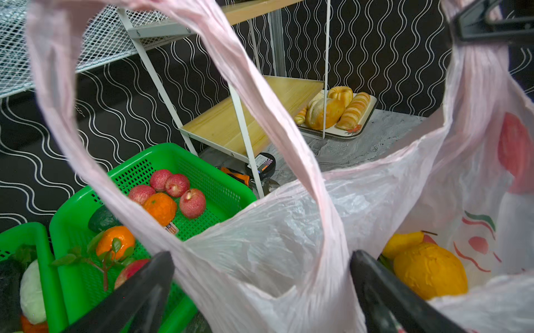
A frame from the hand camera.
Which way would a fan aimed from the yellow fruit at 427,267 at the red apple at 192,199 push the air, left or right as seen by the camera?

left

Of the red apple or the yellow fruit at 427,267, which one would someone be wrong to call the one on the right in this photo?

the red apple

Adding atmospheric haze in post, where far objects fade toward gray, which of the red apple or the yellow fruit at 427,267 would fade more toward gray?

the red apple

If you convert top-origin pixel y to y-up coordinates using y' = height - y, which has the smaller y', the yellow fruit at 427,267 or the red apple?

the yellow fruit

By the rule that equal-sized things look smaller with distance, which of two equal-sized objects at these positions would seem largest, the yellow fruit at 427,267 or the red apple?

the yellow fruit

